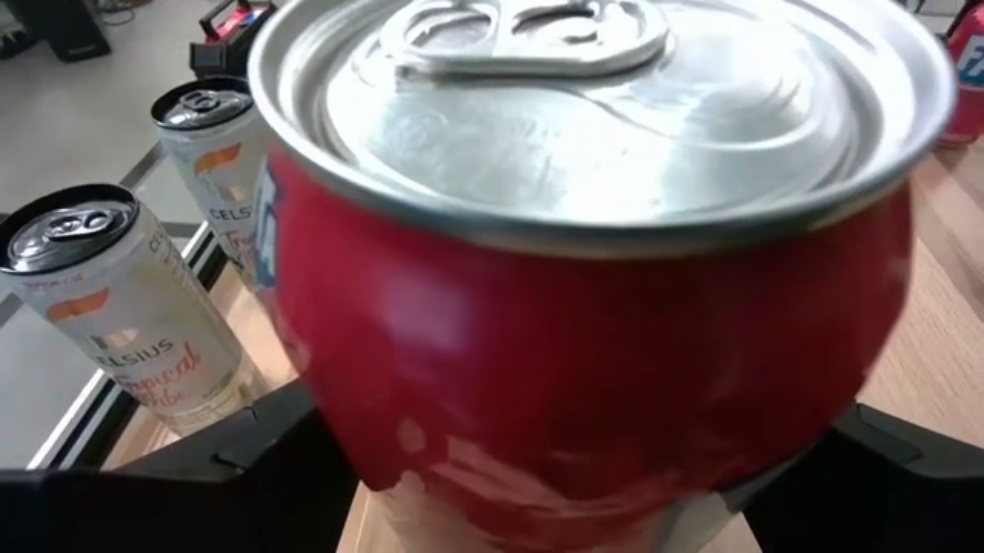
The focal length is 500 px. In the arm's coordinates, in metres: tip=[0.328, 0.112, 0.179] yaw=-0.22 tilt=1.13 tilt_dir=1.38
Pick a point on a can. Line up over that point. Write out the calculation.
Can: pixel (585, 277)
Going straight down, the gripper lands at: (541, 367)
Gap right in the image ≈ 0.002 m
Gap up in the image ≈ -0.029 m (measured in the arm's xy plane; from this camera angle, the point appears above the landing spot)
Image right, in the arm's axes = (cos(yaw), sin(yaw)) = (cos(-0.22), sin(-0.22)) = (0.976, -0.218)
Image up, in the arm's axes = (-sin(yaw), cos(yaw)) = (0.218, 0.976)
Move = gap right × image right + gap up × image up = 0.002 × (0.976, -0.218) + (-0.029) × (0.218, 0.976) = (-0.004, -0.029) m
Target = tip + move = (0.328, 0.112) + (-0.004, -0.029) = (0.324, 0.083) m
Length of the move = √((-0.004)² + (-0.029)²) = 0.029 m
Already lined up (within 0.02 m)? 0.029 ≥ 0.02, so no
